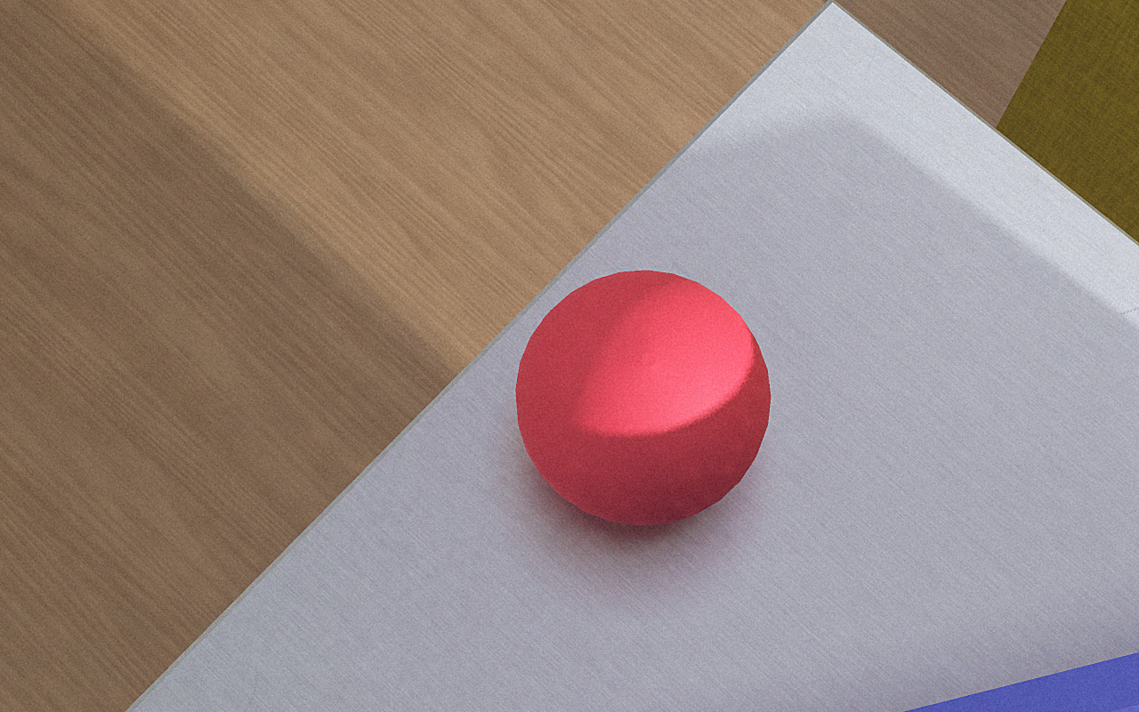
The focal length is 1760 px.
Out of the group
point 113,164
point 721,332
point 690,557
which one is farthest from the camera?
point 113,164

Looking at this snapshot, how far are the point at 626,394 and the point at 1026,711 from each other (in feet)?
0.423

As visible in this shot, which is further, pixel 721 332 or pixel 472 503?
pixel 472 503

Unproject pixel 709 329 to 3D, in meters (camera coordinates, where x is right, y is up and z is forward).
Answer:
(0.036, 0.007, 0.458)

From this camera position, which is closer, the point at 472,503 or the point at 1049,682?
the point at 1049,682

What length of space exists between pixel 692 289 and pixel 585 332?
0.108ft

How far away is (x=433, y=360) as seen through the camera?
138.1 centimetres

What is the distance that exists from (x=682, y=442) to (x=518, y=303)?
0.950 metres

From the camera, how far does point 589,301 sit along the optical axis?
0.464m

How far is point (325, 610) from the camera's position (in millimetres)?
500

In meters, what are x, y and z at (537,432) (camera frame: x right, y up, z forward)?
(-0.008, -0.020, 0.464)

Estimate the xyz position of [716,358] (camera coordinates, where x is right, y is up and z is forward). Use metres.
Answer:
(0.038, -0.001, 0.455)

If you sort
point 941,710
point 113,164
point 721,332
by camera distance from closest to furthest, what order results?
point 941,710, point 721,332, point 113,164

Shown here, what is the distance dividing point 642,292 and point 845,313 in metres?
0.091

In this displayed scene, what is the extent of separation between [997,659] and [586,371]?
149mm

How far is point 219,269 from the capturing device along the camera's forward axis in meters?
1.403

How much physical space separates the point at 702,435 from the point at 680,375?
0.017m

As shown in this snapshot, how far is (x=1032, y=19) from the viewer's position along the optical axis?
1472 millimetres

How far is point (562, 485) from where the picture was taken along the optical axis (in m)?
0.468

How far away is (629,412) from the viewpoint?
0.448 metres

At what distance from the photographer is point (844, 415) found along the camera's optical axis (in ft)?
1.697

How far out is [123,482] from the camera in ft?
4.432

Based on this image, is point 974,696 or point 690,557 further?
point 690,557
